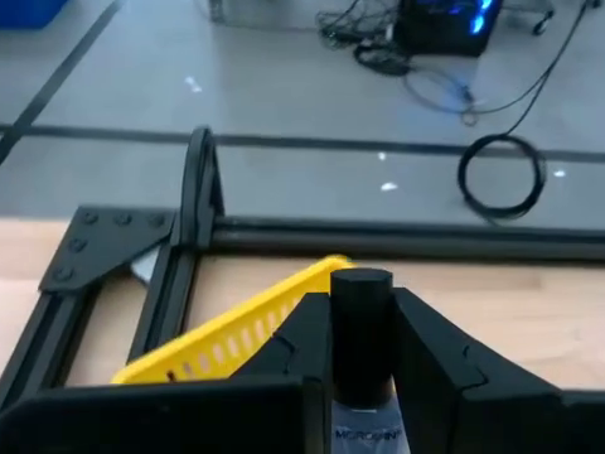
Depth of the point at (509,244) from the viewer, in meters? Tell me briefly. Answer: 0.26 m from the camera.
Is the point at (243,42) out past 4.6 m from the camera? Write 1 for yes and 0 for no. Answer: 0
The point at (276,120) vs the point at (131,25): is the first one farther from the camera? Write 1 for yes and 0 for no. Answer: 0
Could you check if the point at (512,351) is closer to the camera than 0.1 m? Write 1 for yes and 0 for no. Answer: 0
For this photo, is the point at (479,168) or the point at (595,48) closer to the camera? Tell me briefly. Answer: Looks like the point at (479,168).
